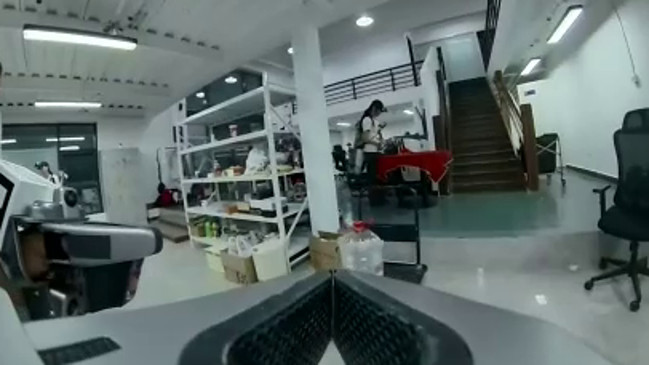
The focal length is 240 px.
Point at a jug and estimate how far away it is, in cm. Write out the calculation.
Position in the image: (357, 250)
Edges: (339, 248), (382, 251)
Span in pixels = √((382 - 339)² + (251 - 248)²) = 43 px
True span ≈ 27.5 cm
Depth = focal length · true span / span in pixels = 240 · 27.5 / 43 = 153.5 cm
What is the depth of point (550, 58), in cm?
390.7
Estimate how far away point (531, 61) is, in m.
3.830
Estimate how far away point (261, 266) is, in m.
1.936
